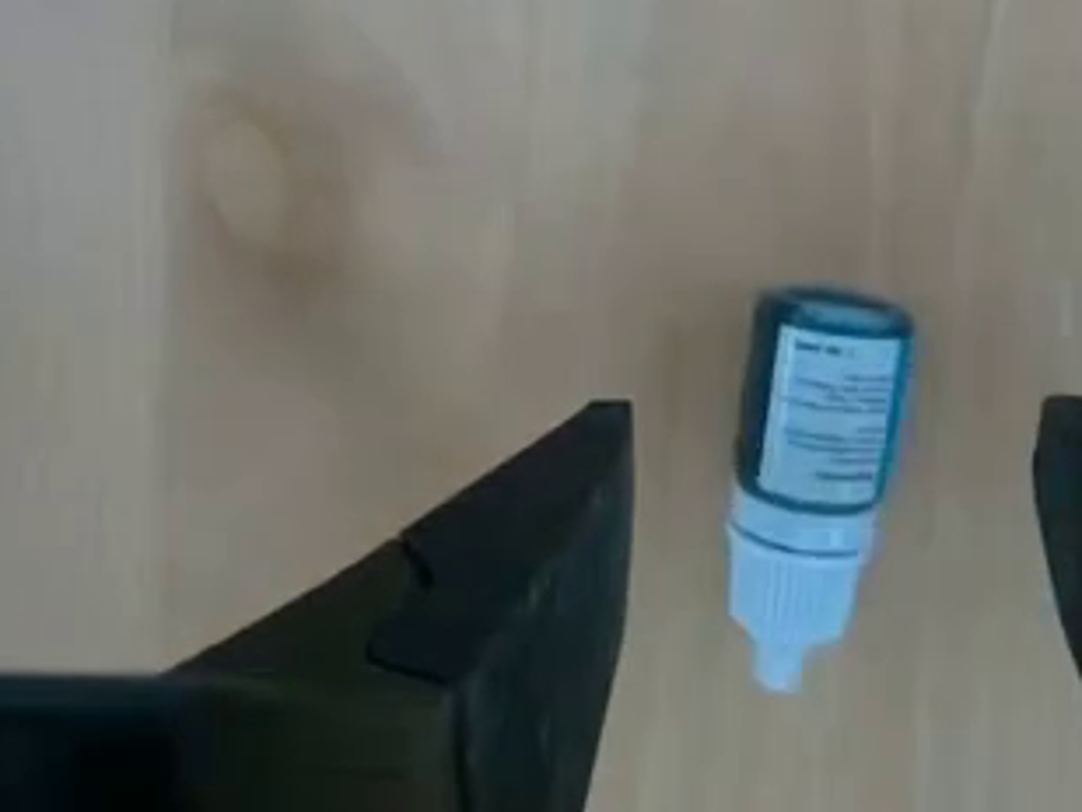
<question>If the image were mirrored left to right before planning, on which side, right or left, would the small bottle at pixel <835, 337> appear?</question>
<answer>left</answer>
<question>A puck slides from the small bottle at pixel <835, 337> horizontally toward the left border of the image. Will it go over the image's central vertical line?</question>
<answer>yes</answer>
